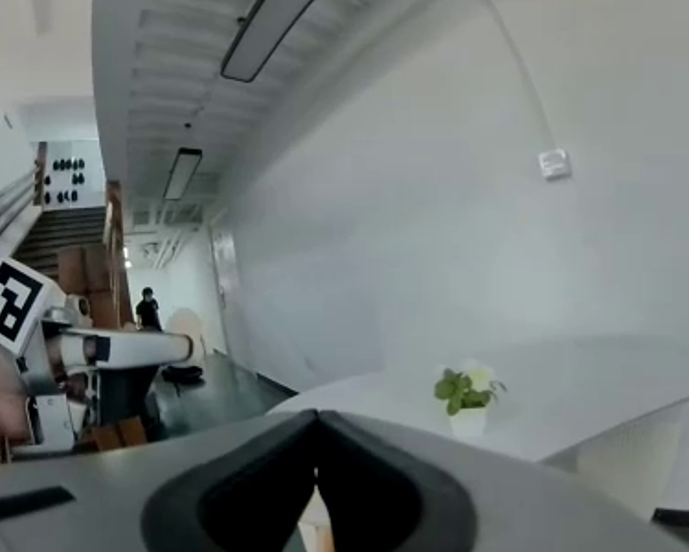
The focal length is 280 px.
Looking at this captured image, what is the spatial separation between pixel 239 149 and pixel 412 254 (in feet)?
7.907

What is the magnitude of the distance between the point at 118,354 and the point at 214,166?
11.576ft

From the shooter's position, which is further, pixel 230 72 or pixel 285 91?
pixel 285 91

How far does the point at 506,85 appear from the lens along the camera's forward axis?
0.877 metres

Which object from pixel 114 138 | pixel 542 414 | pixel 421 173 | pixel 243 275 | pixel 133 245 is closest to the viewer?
pixel 542 414

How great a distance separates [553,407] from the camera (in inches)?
18.91

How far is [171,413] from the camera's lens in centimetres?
223.3

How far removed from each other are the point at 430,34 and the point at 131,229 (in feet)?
14.083

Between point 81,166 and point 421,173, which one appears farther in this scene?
point 81,166

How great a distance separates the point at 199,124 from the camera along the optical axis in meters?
2.166

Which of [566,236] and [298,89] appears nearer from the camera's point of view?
[566,236]

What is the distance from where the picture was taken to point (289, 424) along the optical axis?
9.5cm

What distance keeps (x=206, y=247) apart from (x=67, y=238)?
2056 millimetres

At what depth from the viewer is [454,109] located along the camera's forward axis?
1.057 meters

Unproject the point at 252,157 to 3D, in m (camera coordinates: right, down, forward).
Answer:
(-0.904, -1.185, 2.529)

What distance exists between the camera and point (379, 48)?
49.98 inches

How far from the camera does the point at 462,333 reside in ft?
3.859

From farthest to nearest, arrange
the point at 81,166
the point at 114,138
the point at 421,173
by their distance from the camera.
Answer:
the point at 81,166
the point at 114,138
the point at 421,173

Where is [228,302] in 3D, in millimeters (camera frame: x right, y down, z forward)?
(-1527, 357, 3455)

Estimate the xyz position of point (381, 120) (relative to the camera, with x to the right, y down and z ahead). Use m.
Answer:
(0.203, -0.823, 1.353)

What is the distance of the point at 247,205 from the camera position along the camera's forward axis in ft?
8.902

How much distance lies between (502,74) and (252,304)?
276.9cm

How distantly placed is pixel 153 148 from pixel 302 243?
1949mm
